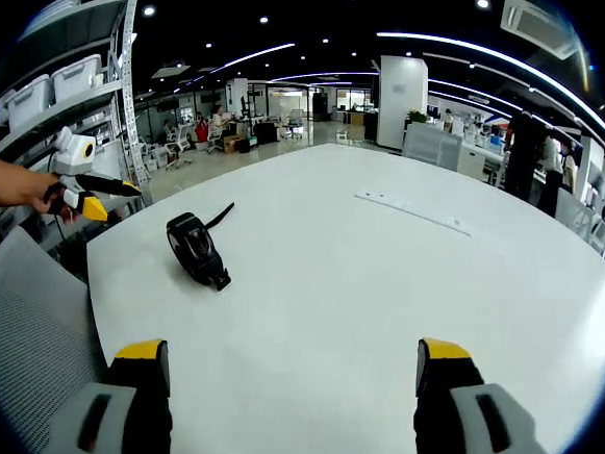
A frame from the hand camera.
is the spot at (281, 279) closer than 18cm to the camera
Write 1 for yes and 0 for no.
0
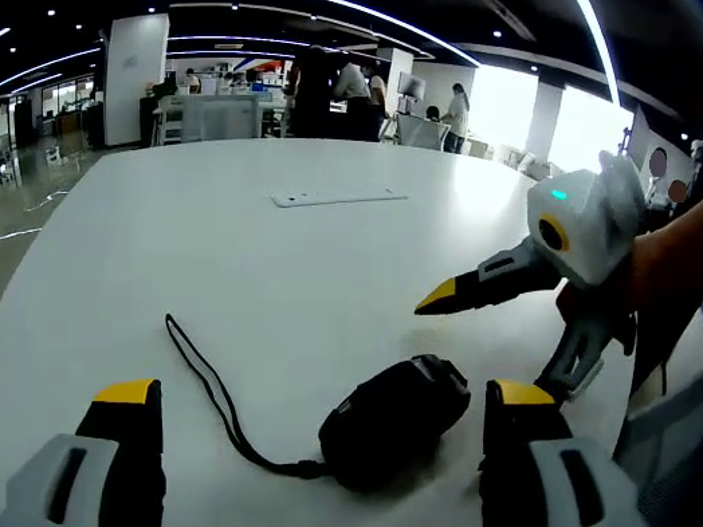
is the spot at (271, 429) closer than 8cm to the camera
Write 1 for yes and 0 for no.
0
